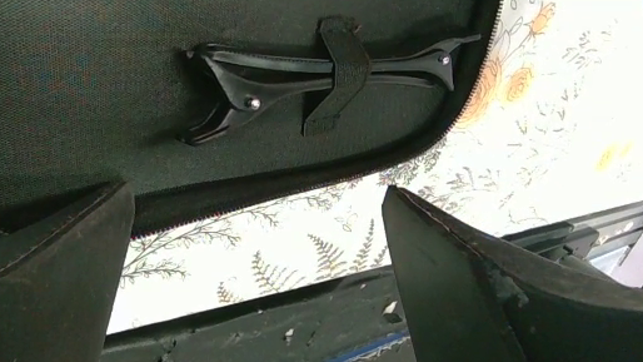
[request] Which direction, right or left, would you tug the black pouch to get it farther from the middle of the image?
[reply] Left.
[request] If the camera pans steadily, which direction, left or right, keeps the black pouch in view the longest?
[reply] Left.
